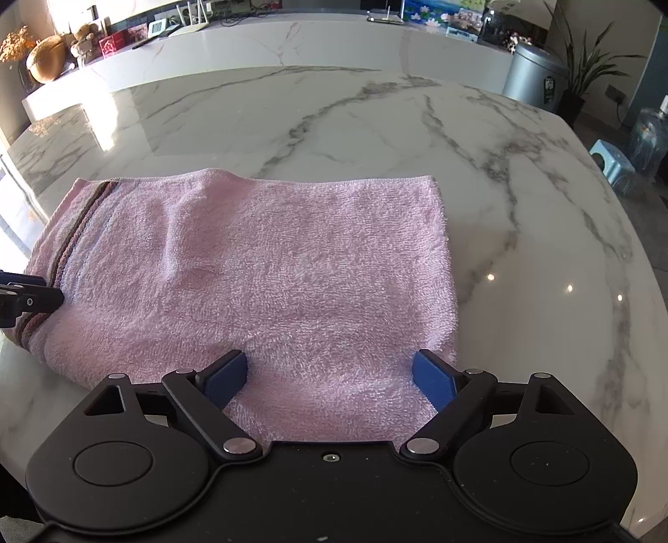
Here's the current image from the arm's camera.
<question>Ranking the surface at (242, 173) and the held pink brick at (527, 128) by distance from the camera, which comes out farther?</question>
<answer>I don't see the held pink brick anywhere in the frame.</answer>
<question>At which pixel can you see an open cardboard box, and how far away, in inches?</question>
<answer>This photo doesn't show any open cardboard box.</answer>
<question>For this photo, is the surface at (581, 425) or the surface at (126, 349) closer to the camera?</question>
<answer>The surface at (581, 425).</answer>
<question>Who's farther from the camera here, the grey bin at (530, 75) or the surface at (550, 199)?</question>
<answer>The grey bin at (530, 75).</answer>
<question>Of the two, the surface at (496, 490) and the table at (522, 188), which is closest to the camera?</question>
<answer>The surface at (496, 490).</answer>
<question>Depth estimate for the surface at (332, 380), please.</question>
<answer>5.7 in.</answer>
